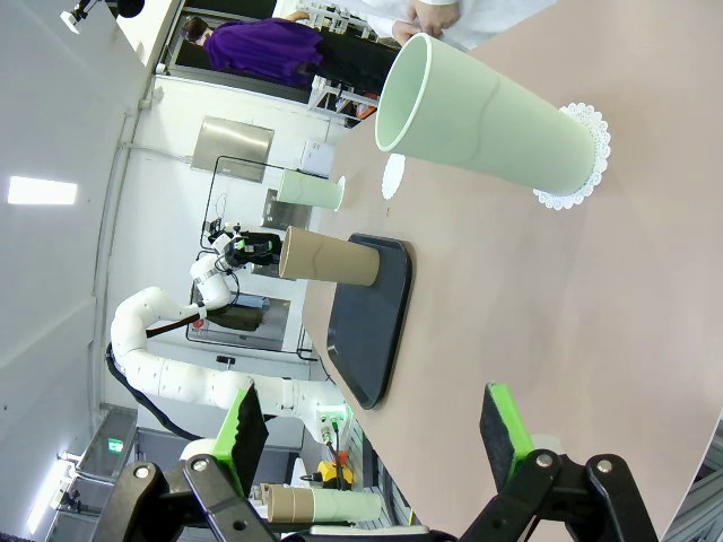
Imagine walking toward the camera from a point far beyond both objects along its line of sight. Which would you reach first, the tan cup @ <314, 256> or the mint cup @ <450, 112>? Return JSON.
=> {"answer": "the tan cup"}
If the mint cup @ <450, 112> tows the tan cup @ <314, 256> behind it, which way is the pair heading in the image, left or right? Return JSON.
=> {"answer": "right"}
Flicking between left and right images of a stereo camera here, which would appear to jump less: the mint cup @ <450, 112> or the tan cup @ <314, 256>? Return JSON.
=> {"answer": "the tan cup"}
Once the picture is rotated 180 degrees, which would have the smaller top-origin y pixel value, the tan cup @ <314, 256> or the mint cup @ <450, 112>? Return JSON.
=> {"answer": "the tan cup"}
